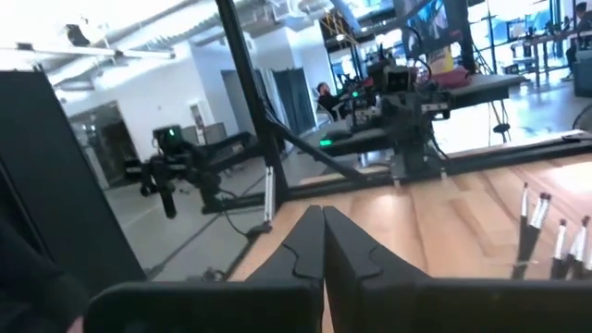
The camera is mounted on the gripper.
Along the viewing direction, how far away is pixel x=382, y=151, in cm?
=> about 104.8 centimetres
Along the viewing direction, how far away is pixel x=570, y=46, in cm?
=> about 403.9 centimetres
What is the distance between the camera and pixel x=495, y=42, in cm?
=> about 432.3 centimetres
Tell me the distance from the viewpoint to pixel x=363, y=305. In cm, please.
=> about 6.2 centimetres
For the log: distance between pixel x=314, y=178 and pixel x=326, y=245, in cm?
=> about 87.7 centimetres
